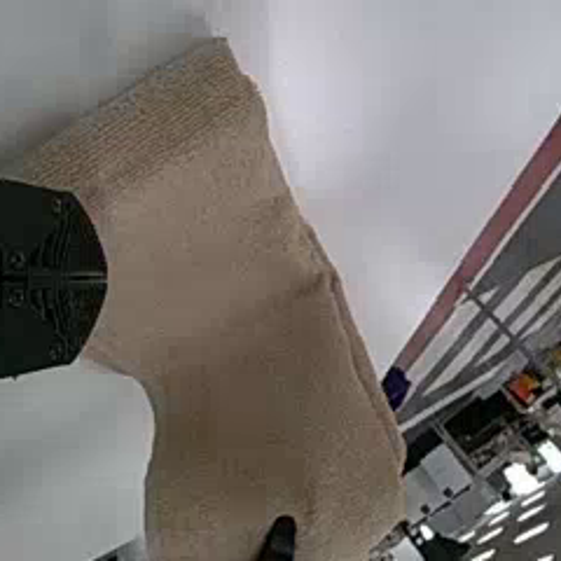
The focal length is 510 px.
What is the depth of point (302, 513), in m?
0.307
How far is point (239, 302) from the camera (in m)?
0.326
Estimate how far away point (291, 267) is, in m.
0.323
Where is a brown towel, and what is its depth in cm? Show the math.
Position in the image: (225, 326)
Endpoints: (106, 364), (337, 282)
Size in pixels = sqrt((337 - 106)^2 + (364 - 282)^2) = 245 px
True size: about 16.3 cm
Depth = focal length * true size / size in pixels = 510 * 16.3 / 245 = 33.9 cm
